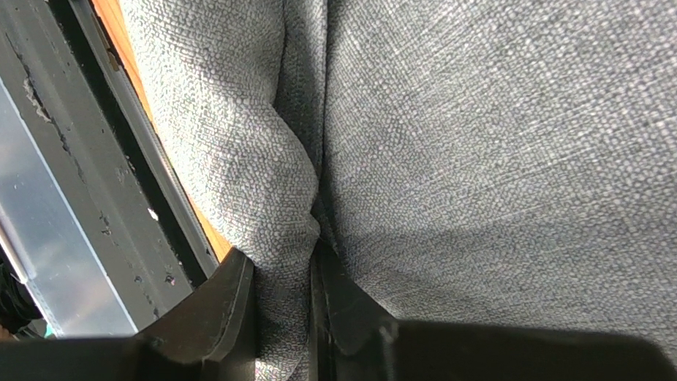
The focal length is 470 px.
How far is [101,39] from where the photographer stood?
218mm

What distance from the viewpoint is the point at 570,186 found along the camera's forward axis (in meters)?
0.097

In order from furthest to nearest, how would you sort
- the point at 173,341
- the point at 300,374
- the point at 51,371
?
the point at 300,374, the point at 173,341, the point at 51,371

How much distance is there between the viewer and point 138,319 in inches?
12.44

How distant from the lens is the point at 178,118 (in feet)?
0.359

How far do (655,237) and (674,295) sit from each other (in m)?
0.012

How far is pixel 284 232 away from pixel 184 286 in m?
0.149

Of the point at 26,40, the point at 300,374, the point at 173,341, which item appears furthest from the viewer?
the point at 26,40

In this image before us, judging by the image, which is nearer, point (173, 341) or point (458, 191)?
point (173, 341)

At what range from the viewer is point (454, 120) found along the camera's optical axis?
106mm

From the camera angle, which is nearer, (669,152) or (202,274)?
(669,152)

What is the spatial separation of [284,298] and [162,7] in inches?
3.05

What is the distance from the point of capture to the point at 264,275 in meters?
0.122

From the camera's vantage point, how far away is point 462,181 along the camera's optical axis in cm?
11.2

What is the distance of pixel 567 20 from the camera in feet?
0.278

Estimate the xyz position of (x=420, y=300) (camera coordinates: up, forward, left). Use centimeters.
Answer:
(-3.2, 13.9, -2.3)

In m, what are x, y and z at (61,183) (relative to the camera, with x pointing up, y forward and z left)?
(0.005, 0.294, 0.184)

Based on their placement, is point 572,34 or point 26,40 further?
point 26,40

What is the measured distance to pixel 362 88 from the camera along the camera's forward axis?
0.117 metres

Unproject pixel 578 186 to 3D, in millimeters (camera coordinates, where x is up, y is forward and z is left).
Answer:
(1, 96, -46)

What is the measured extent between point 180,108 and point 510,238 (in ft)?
0.267

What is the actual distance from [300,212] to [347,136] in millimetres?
24

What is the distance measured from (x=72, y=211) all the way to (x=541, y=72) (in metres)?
0.314
